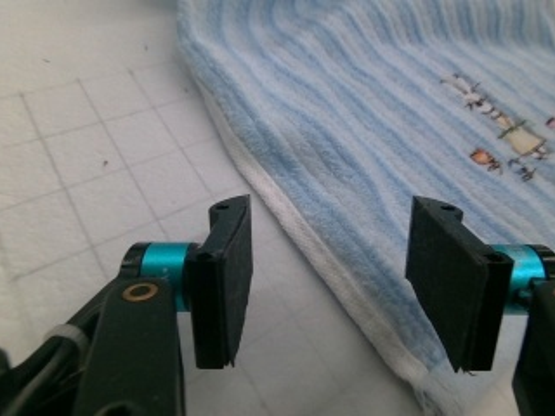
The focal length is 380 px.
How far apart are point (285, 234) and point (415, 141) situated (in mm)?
81

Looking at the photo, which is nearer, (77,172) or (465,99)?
(77,172)

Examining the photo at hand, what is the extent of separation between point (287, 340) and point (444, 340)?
44mm

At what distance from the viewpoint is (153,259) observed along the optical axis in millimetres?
78

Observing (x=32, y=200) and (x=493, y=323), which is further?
(x=32, y=200)

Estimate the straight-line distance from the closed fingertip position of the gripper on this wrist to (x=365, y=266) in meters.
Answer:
0.02

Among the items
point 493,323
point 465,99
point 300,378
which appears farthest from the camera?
point 465,99

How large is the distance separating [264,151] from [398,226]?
57 millimetres

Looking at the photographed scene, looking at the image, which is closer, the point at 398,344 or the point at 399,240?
the point at 398,344

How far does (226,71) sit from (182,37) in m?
0.03

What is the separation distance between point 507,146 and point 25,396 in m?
0.20

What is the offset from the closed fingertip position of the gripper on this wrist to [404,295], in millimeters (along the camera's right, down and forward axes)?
(26, 21, 6)

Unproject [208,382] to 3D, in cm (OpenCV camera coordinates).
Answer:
(-1.7, 4.5, 9.7)

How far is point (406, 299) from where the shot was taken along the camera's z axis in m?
0.12

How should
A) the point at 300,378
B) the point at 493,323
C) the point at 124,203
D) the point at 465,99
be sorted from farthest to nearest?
1. the point at 465,99
2. the point at 124,203
3. the point at 300,378
4. the point at 493,323

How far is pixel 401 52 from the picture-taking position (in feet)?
0.68

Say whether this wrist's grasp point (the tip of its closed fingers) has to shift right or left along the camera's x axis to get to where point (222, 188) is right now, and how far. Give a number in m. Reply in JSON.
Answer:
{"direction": "left", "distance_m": 0.034}

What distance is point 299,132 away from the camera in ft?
0.51

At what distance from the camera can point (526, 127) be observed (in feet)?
0.61

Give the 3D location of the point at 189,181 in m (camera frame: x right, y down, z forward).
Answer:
(-0.030, -0.009, 0.132)

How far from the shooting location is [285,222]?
0.13m

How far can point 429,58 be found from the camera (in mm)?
208

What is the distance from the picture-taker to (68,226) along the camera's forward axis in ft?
0.38

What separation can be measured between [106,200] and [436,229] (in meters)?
0.10

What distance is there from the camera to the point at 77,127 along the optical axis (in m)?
0.14

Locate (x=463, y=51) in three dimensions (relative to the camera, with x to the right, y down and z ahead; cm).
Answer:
(11.2, -9.4, 22.0)

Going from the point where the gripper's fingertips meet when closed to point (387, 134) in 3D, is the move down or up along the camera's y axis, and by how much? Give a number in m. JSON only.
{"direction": "up", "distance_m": 0.040}
